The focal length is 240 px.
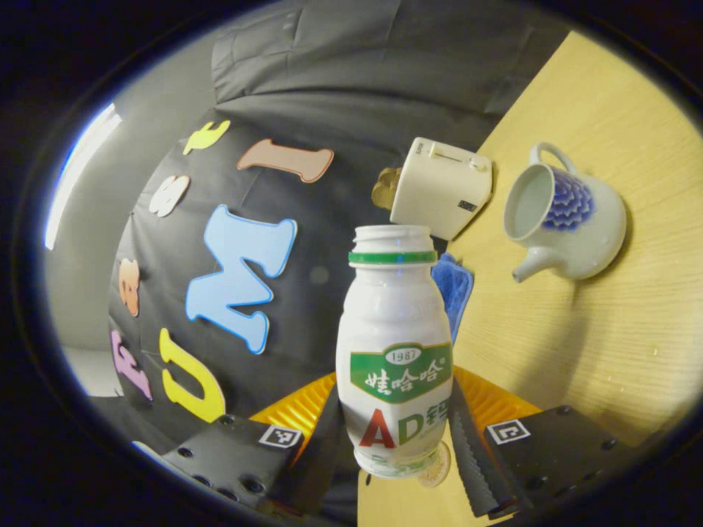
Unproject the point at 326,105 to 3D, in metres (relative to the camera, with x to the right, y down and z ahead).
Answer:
(-0.124, -0.637, 0.666)

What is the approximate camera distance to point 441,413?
8.7 cm

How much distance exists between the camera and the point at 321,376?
0.551 meters

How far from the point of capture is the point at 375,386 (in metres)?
0.084

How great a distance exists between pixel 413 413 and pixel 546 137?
388 millimetres

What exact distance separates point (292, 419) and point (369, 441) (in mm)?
40

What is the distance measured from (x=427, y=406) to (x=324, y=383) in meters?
0.059

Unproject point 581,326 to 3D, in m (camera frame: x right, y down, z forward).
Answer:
(0.164, 0.053, 0.103)

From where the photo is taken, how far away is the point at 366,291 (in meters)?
0.094

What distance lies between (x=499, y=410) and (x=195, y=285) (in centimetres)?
76.1

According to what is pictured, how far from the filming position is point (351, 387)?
0.297ft

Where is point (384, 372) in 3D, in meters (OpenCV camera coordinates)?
(0.011, 0.049, 0.083)

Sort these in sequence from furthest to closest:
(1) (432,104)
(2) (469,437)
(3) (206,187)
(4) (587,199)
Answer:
(3) (206,187) → (1) (432,104) → (4) (587,199) → (2) (469,437)

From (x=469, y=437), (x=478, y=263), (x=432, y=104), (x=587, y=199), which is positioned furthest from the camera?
(x=432, y=104)

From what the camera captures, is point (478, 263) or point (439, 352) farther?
point (478, 263)

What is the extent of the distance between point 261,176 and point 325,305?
1.600ft

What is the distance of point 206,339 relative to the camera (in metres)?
0.574

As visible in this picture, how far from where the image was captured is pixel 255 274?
59.9cm

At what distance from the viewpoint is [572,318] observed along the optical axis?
4.67 inches

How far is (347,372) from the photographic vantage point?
0.092m

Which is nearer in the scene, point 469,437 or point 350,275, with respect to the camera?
point 469,437

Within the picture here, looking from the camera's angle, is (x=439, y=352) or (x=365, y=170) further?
(x=365, y=170)

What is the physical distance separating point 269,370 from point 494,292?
1.906 ft
